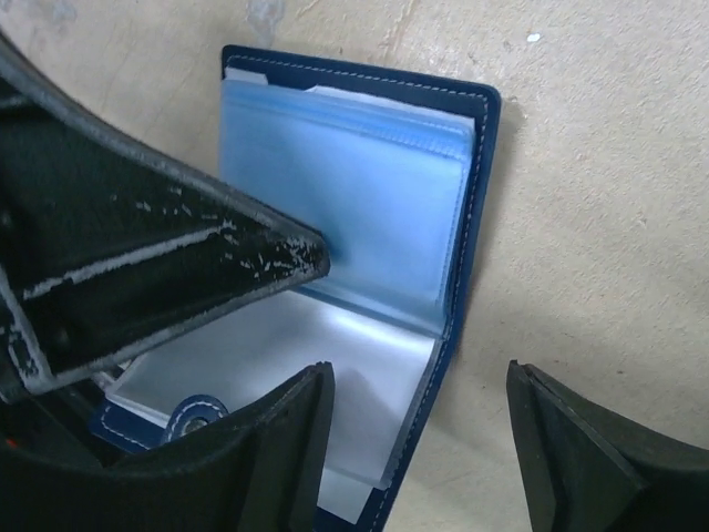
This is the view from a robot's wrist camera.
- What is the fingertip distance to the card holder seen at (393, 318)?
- Approximately 0.030 meters
